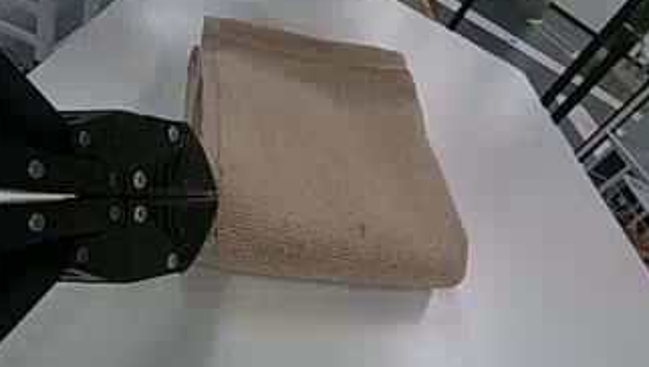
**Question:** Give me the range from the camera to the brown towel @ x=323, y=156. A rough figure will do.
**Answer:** Judging by eye, the brown towel @ x=323, y=156 is 11 inches from the camera.

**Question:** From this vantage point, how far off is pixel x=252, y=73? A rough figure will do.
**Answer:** The depth of pixel x=252, y=73 is 12 inches.

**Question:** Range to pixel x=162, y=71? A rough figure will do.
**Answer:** Pixel x=162, y=71 sits 13 inches from the camera.

